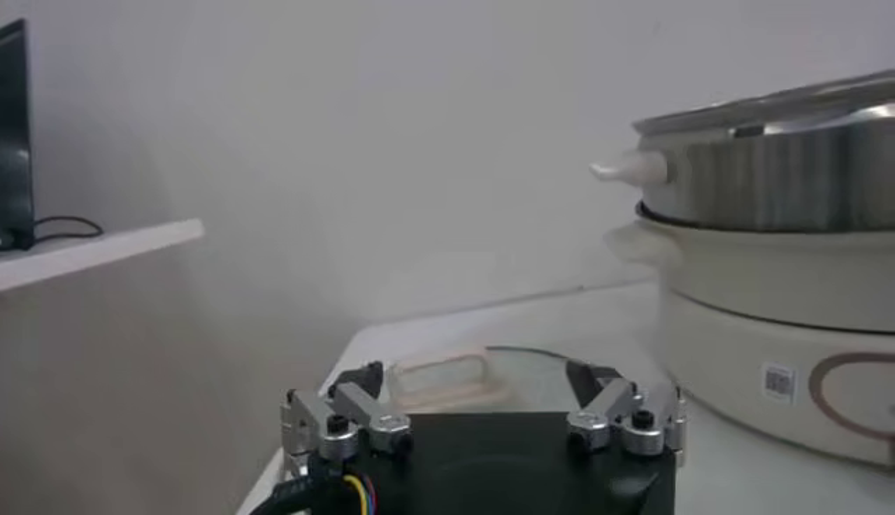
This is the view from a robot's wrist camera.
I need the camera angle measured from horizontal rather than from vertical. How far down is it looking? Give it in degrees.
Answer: 13 degrees
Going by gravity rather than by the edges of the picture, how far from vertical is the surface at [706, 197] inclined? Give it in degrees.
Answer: 2 degrees
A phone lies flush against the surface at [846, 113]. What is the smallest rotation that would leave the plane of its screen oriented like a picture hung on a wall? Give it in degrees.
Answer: 12 degrees
